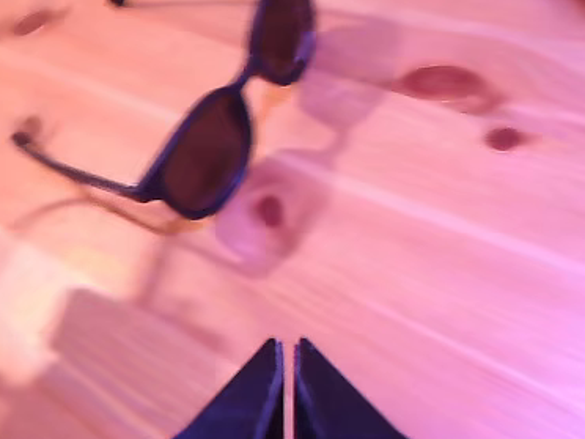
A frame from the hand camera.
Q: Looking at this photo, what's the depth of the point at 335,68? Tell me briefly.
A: About 336 mm from the camera.
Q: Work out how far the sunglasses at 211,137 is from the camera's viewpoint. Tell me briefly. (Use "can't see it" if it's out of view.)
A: 302 mm, roughly.
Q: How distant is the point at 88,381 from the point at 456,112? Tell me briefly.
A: approx 192 mm
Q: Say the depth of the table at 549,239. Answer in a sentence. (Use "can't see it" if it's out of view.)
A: Its depth is about 264 mm.
